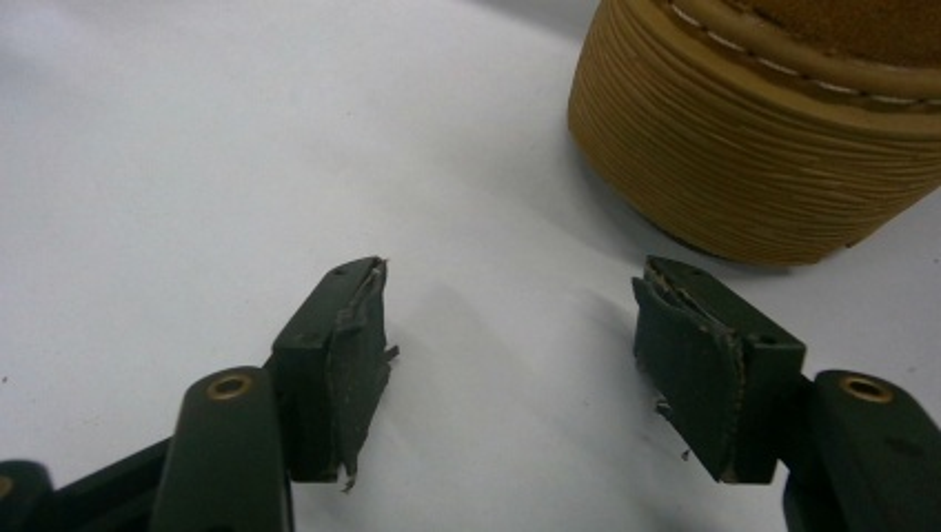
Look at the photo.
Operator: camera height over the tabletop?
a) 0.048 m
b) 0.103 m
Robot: b) 0.103 m
